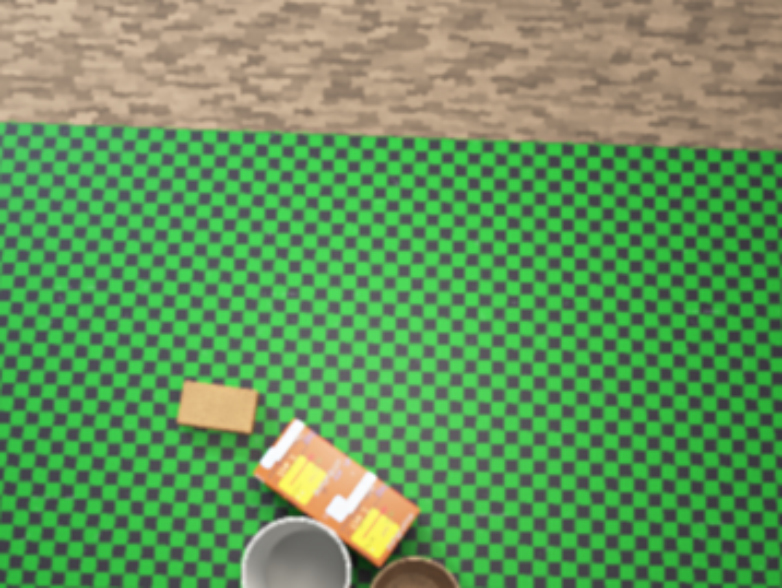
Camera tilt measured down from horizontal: 73 degrees
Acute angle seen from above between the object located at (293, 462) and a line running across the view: 36 degrees
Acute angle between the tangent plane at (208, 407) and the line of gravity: 90 degrees
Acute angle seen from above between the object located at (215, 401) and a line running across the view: 7 degrees
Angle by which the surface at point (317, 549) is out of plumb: 89 degrees
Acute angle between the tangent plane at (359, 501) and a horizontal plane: 0 degrees
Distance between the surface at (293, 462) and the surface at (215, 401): 131 mm
